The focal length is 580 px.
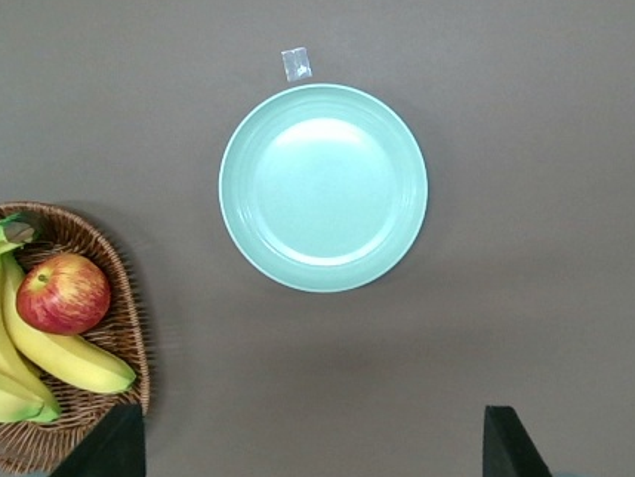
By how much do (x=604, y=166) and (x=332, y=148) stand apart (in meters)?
0.267

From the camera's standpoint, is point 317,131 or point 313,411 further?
point 313,411

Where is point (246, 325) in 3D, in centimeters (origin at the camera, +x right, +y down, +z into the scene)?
(-7.1, 8.7, 59.1)

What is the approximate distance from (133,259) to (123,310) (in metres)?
0.051

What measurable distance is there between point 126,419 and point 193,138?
0.454 m

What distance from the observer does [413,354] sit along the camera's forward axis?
582 millimetres

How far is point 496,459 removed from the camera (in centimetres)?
13.7

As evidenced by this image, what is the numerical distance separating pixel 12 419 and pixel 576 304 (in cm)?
53.7

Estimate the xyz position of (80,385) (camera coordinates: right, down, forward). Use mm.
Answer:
(-224, 139, 565)

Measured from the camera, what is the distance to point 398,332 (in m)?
0.580

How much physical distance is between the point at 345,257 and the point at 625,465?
0.359 meters

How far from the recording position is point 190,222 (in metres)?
0.581

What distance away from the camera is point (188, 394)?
0.607 m

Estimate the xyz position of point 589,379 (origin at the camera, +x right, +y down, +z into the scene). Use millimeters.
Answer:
(275, 143, 571)

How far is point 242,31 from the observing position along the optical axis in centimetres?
54.9

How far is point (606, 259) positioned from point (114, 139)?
50.1 cm

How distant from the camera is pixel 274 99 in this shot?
53.2 centimetres

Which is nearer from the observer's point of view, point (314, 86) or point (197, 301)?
point (314, 86)

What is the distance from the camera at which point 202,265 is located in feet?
1.924

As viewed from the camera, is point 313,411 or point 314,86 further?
point 313,411

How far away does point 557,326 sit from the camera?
0.566 meters
